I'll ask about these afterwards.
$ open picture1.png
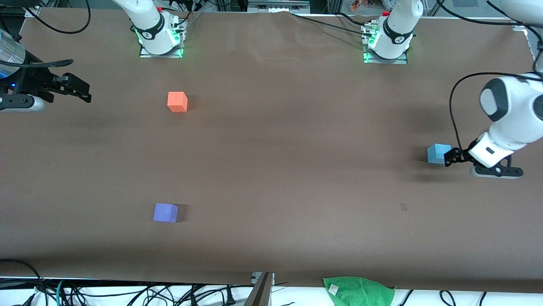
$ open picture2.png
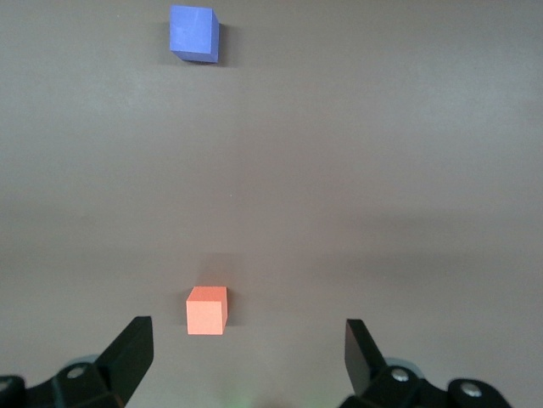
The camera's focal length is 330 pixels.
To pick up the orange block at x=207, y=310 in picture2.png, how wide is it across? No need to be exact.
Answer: 3 inches
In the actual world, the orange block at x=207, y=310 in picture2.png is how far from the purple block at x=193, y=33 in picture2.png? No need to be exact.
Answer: 17 inches
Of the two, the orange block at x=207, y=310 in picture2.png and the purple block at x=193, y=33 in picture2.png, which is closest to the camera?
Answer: The purple block
